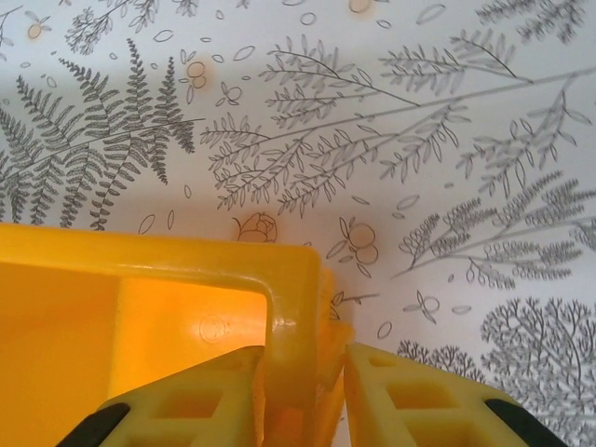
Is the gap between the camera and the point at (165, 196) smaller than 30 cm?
yes
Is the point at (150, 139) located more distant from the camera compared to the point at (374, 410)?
yes
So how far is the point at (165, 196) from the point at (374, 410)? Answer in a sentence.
My estimate is 14.0 cm.
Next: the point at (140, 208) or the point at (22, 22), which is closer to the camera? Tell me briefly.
Going with the point at (140, 208).
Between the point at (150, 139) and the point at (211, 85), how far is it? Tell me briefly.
Close to 4.0 cm.
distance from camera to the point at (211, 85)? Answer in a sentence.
I'd estimate 16.7 cm.
